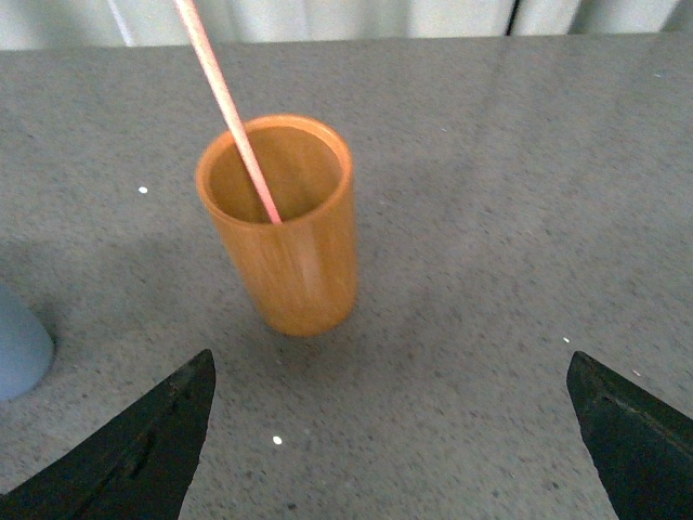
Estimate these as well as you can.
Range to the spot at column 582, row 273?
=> Approximately 32.6 cm.
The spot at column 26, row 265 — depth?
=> The spot at column 26, row 265 sits about 33.8 cm away.
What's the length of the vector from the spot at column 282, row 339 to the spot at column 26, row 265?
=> It's about 21.8 cm.
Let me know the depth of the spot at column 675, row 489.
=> It's roughly 7.1 cm from the lens.
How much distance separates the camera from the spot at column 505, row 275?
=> I'd say 32.6 cm.
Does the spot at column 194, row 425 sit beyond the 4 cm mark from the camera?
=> Yes.
